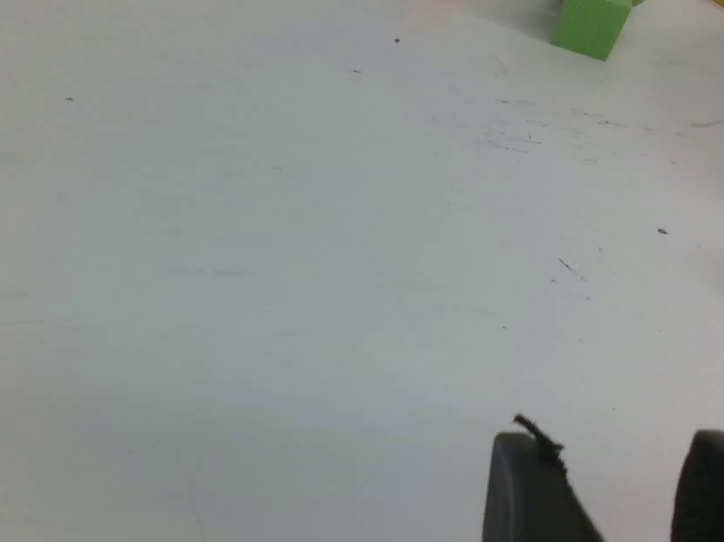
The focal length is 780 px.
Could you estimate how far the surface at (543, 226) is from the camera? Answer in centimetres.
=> 34.3 centimetres.
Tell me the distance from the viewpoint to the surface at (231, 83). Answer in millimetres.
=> 370 millimetres.
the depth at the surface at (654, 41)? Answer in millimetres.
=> 512 millimetres.
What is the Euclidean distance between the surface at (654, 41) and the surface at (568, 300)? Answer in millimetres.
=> 274 millimetres.
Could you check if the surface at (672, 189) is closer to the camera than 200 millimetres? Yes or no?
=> No.
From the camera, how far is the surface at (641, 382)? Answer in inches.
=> 11.3 inches.
